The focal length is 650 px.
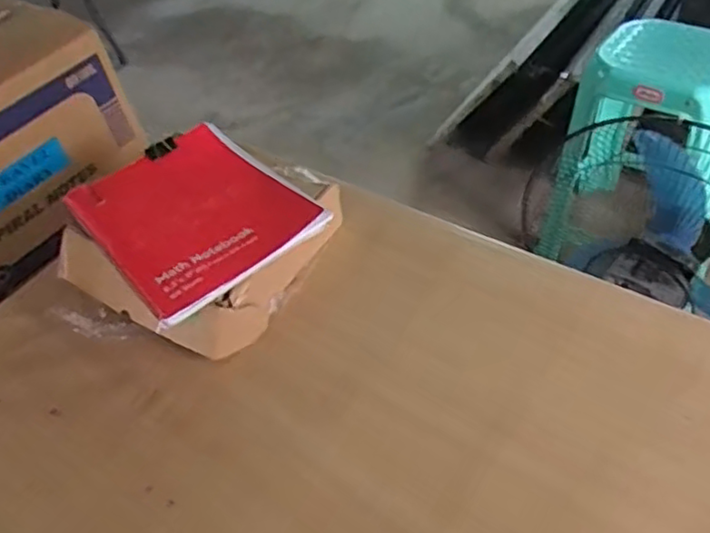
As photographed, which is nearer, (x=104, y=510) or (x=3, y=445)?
(x=104, y=510)

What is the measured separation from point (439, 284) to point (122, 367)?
37.5cm

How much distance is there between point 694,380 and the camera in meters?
0.632

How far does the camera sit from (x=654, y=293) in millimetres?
812

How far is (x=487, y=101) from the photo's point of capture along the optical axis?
2.313m

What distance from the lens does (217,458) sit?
25.14 inches

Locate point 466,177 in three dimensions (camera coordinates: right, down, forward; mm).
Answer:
(422, -338, 2483)

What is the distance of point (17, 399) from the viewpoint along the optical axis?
73.6 cm

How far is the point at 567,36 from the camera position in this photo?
7.801 feet

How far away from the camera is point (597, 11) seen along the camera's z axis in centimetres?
254.8

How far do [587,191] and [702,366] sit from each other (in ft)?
4.459

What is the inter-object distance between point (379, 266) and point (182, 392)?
0.268m

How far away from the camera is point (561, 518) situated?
571 millimetres

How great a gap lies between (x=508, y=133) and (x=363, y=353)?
1.837m

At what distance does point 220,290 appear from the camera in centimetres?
70.2

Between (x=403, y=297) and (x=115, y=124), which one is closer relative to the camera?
(x=403, y=297)

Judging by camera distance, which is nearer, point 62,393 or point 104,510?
point 104,510

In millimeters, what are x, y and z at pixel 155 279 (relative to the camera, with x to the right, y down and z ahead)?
(-213, 14, 698)

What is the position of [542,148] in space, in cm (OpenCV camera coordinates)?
(66.3, -41.8, 231.3)

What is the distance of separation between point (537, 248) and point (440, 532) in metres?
1.649

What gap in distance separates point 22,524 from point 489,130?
2.075m

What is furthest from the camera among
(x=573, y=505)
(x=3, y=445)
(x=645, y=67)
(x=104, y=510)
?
(x=645, y=67)

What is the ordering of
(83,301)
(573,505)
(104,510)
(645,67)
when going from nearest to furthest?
(573,505) < (104,510) < (83,301) < (645,67)
